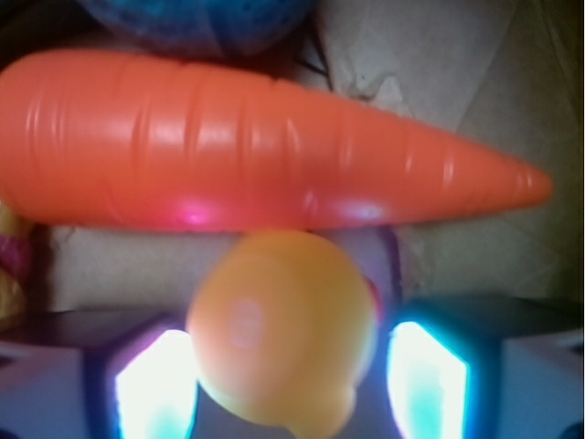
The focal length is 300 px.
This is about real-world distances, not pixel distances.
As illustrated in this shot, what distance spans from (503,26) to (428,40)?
0.020 meters

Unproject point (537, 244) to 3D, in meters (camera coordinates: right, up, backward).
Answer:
(0.062, -0.005, -0.067)

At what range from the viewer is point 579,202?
6.6 centimetres

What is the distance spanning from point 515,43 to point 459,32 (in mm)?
15

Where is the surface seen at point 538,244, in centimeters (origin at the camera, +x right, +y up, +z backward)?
(6.2, -0.5, -6.7)

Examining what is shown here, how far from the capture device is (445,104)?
0.065m

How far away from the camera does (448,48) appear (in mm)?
64

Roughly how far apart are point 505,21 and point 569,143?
3.3 centimetres

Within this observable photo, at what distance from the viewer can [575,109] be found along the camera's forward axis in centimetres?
6.4

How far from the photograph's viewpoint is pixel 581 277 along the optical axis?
0.067 m

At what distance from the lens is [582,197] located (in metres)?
0.066

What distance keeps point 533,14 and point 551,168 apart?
3.8cm

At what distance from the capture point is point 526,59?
0.064 m

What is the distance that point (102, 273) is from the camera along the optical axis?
2.62 inches

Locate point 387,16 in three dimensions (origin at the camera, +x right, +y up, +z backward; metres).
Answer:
(0.024, 0.046, -0.064)

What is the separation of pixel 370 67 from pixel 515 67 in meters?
0.035

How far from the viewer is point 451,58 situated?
0.064 m
